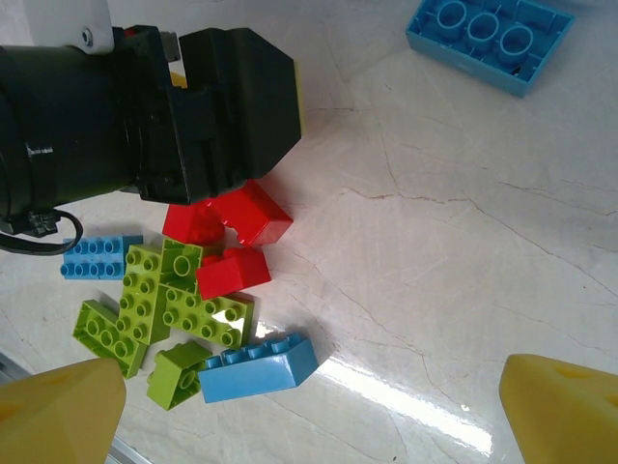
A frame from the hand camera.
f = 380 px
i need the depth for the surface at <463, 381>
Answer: About 19.8 cm.
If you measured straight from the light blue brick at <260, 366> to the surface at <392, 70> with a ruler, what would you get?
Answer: About 18.0 cm.
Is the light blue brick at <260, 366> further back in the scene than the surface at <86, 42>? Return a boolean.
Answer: True
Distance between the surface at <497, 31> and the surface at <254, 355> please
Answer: About 20.3 cm.
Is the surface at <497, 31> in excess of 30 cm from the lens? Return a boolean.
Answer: False
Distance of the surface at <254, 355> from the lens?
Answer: About 21.6 cm.
